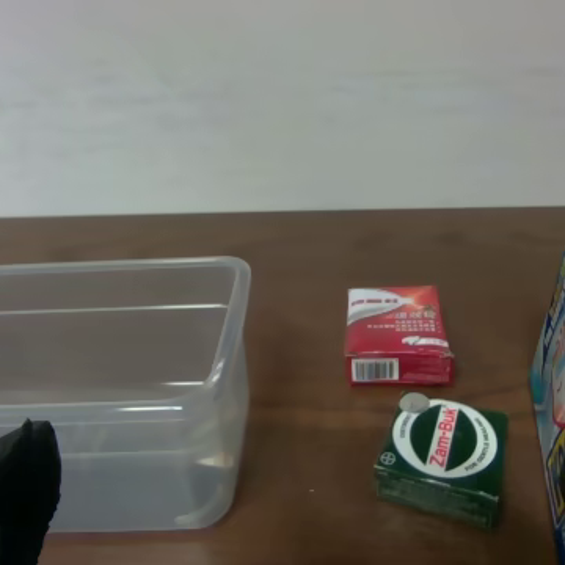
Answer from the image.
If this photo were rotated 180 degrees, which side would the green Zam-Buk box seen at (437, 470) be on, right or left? left
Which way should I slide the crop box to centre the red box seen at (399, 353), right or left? right
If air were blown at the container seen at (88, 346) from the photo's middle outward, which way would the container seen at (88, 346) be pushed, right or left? left
